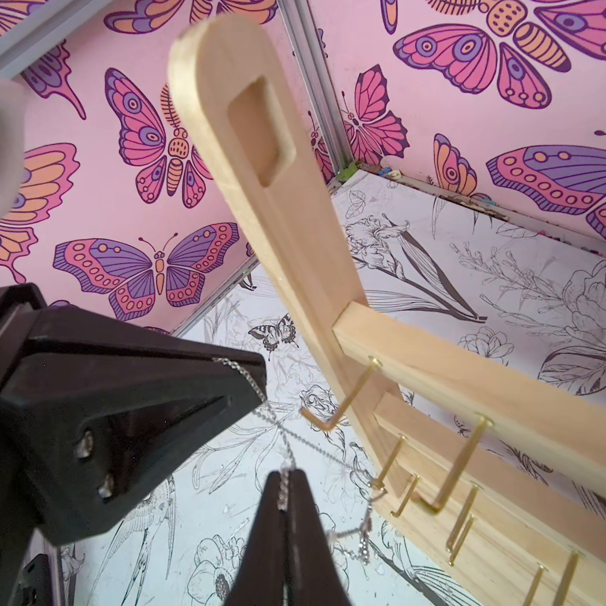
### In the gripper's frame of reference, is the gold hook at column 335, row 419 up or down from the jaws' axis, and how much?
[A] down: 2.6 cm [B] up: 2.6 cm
[A] down: 2.6 cm

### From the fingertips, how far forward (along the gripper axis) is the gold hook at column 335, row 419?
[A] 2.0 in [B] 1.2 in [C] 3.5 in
[A] 2.0 in

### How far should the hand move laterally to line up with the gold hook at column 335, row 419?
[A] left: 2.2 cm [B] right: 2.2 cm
[B] right: 2.2 cm

